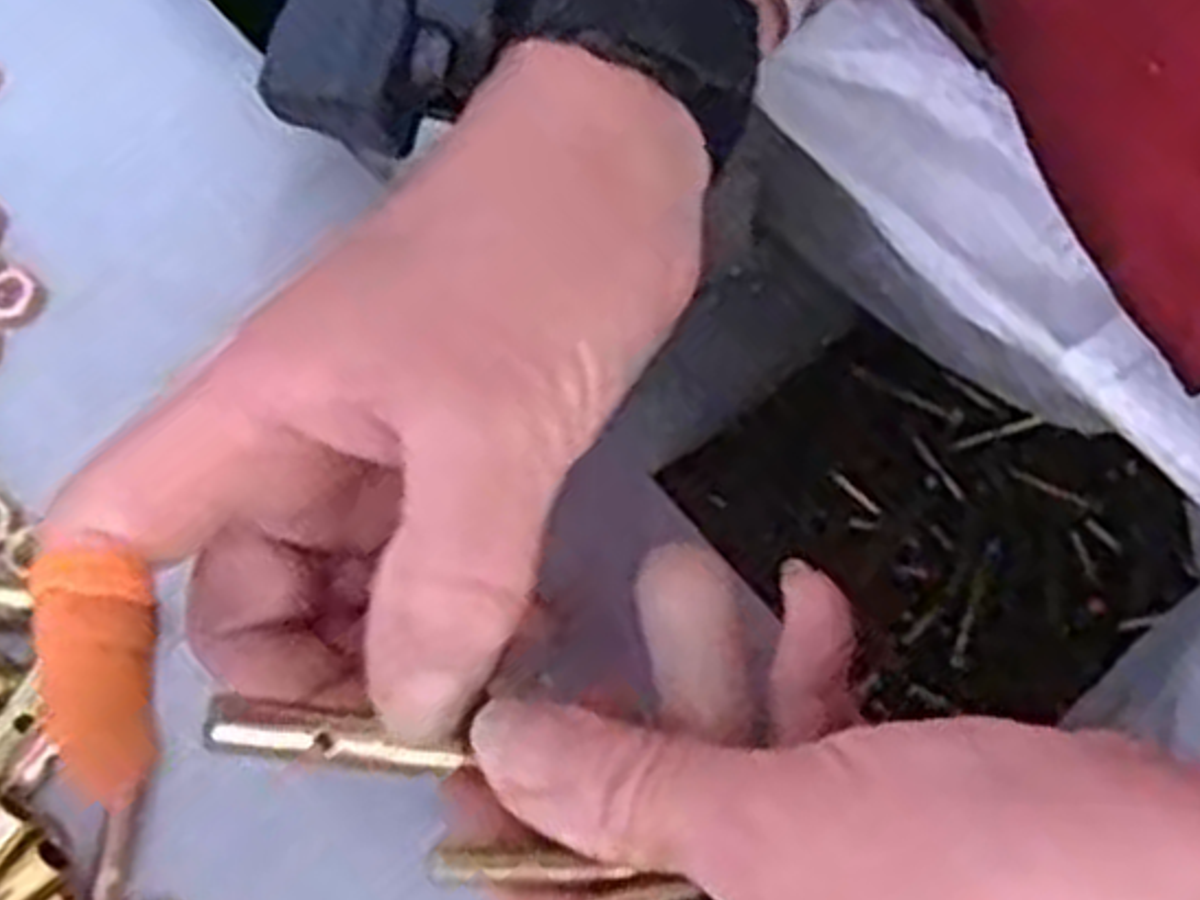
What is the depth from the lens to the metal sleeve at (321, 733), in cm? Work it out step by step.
Edge pixels: (204, 719), (472, 755)
Real size across the line of sight ≈ 4.7 cm
Size in the image = √((472 - 204)² + (755 - 719)²) = 270 px
Focal length ≈ 1670 px
Distance from the camera = focal length · real size / size in the image = 1670 · 4.7 / 270 = 29.1 cm
